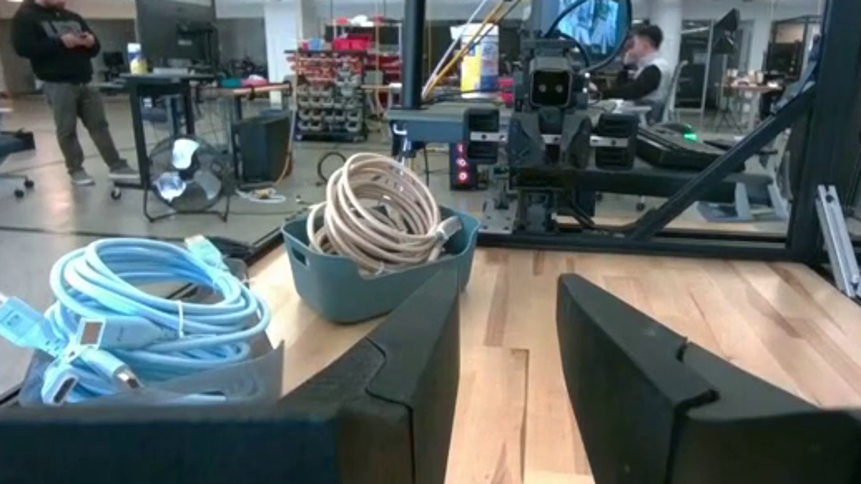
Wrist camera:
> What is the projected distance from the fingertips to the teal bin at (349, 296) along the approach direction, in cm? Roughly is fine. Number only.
31
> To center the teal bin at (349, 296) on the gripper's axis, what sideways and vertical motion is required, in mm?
left by 105; down by 177
